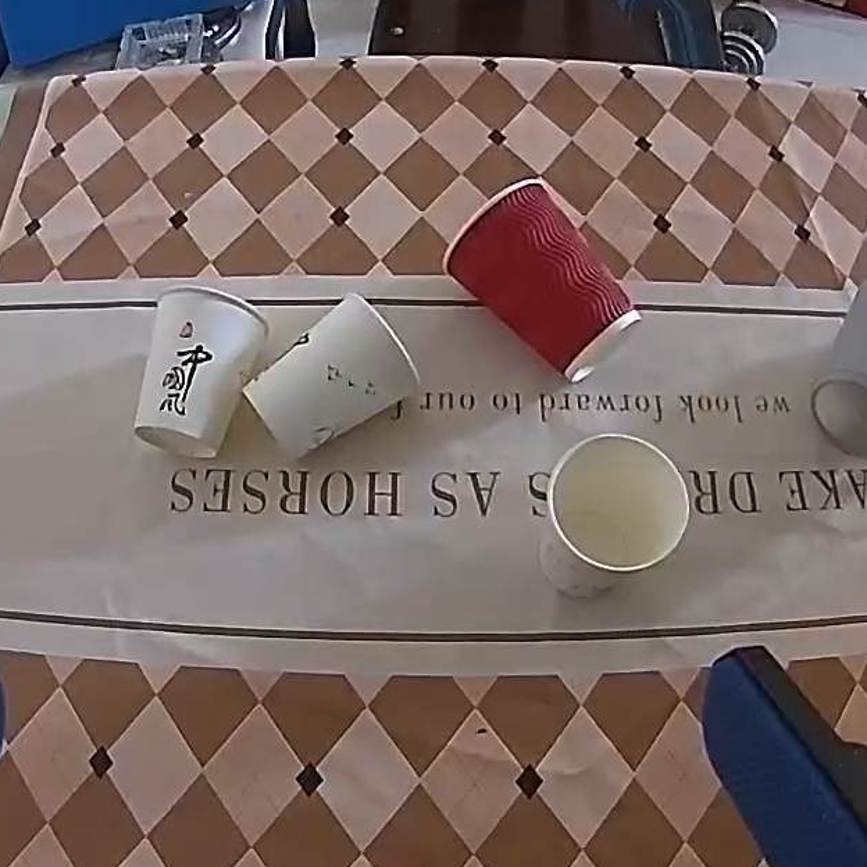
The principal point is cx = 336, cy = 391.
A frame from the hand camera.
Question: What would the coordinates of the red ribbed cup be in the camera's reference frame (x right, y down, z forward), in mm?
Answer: (120, -77, 523)

